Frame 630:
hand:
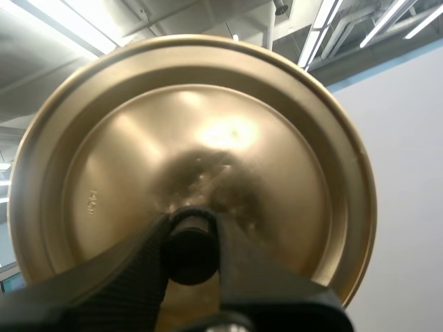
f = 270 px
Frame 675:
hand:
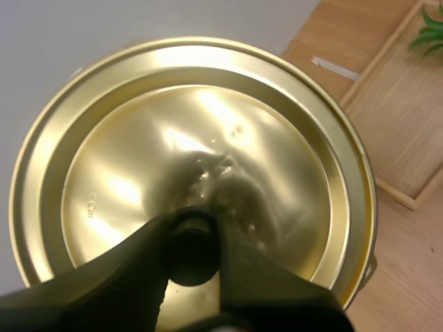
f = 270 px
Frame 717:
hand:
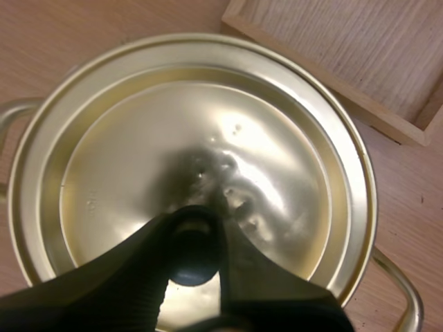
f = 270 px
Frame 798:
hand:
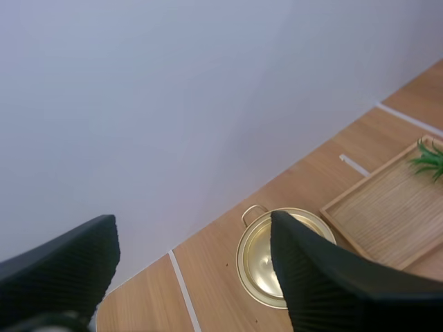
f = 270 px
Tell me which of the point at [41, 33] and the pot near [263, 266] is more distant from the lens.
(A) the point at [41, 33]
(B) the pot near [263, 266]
B
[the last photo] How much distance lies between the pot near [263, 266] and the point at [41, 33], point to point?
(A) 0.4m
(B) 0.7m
A
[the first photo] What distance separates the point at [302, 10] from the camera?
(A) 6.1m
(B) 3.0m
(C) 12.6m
B
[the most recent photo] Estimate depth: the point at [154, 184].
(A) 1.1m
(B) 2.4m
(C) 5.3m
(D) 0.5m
D
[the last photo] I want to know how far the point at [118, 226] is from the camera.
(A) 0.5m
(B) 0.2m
A
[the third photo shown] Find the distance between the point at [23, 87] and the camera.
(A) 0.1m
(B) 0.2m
B
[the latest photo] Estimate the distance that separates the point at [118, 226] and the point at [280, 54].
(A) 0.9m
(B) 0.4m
B
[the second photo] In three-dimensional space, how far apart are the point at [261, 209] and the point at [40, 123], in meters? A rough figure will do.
0.1m
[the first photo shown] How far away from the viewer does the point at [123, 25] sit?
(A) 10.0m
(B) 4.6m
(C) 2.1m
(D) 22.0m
C
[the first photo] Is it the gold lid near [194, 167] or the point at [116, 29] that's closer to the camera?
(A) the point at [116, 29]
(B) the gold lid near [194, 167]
B
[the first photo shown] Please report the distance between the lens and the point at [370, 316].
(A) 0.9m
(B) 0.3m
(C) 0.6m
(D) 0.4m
D
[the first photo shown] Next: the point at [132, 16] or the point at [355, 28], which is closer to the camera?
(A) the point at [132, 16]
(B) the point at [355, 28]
A
